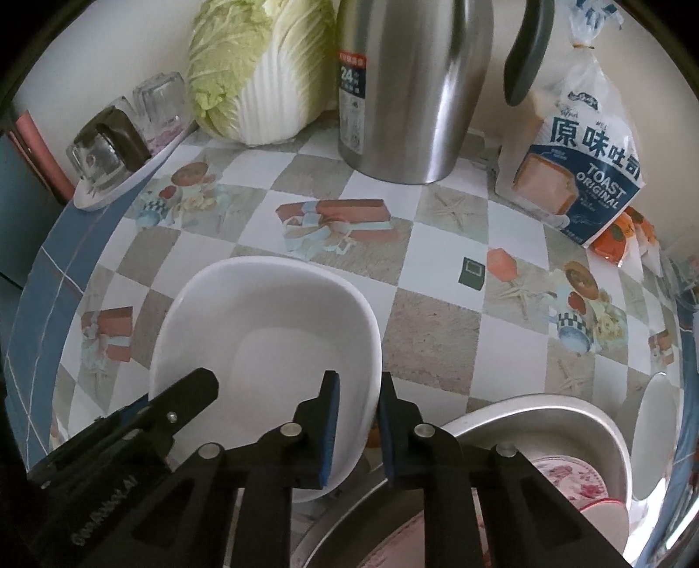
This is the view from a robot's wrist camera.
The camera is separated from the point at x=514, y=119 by 6.6 in.
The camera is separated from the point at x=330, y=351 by 6.3 in.
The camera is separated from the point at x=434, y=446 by 2.8 in.
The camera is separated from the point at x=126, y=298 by 7.1 in.
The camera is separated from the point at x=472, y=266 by 7.7 in.
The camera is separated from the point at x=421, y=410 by 6.2 in.
